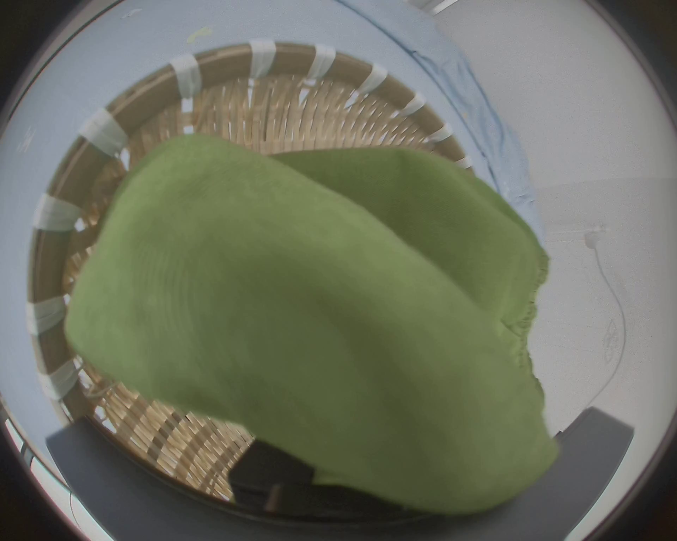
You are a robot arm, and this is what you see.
- Depth to pixel x=481, y=169, please. I need it in cm. Reply in plain English.
- I'd estimate 30.7cm.
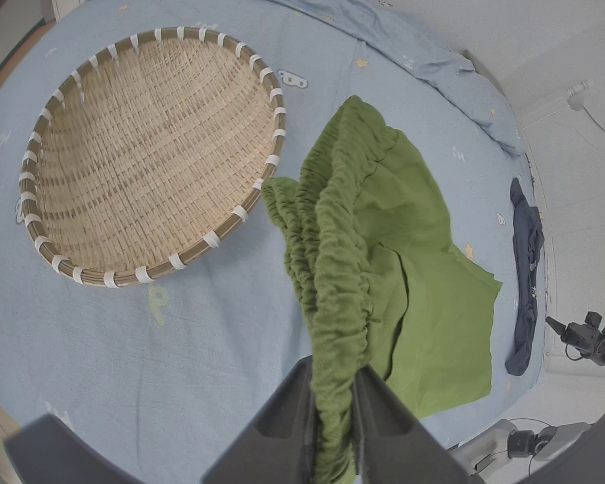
- Depth to pixel x=202, y=108, please. I need it in cm. Reply in plain English.
- I'd estimate 22.5cm.
